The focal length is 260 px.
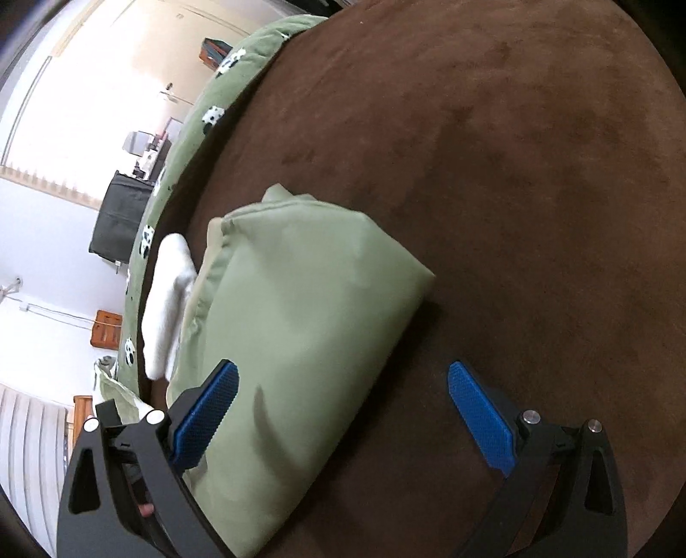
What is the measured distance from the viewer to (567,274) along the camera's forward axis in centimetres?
7.9

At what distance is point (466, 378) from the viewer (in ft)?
0.296

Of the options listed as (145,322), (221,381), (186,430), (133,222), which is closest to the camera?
(186,430)

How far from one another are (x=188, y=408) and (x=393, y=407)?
0.329 ft

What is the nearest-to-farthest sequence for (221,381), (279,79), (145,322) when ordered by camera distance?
(221,381) < (279,79) < (145,322)

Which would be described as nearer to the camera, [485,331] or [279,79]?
[485,331]

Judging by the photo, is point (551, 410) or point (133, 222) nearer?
point (551, 410)

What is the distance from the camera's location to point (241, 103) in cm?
55.5

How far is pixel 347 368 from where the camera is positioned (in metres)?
0.110

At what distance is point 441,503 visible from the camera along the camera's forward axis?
0.092m

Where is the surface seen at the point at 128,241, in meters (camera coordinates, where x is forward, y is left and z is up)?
(1.059, 1.129, 0.235)

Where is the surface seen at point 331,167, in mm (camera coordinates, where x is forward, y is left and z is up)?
(219, 8, 105)

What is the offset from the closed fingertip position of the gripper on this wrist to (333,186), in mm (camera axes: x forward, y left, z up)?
(80, 7, 119)

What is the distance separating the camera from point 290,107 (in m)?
0.340

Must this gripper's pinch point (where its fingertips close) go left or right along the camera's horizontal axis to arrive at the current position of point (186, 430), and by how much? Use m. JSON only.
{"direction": "left", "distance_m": 0.049}

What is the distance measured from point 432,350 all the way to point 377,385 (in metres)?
0.038

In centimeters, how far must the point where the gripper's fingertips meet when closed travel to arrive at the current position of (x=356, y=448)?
6.1

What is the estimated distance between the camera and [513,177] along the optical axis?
10.2cm

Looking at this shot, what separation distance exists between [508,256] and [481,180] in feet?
0.145

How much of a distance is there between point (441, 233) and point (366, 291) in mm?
55

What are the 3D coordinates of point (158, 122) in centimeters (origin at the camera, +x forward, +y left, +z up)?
(136.9, 138.9, 124.8)

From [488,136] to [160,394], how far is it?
87.3cm

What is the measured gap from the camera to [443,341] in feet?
0.388

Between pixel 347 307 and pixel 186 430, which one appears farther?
pixel 347 307

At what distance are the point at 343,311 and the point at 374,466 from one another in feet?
0.314

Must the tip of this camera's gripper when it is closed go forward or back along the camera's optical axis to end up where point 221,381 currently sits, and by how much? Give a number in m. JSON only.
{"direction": "back", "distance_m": 0.035}

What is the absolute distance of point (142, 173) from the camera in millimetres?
1255
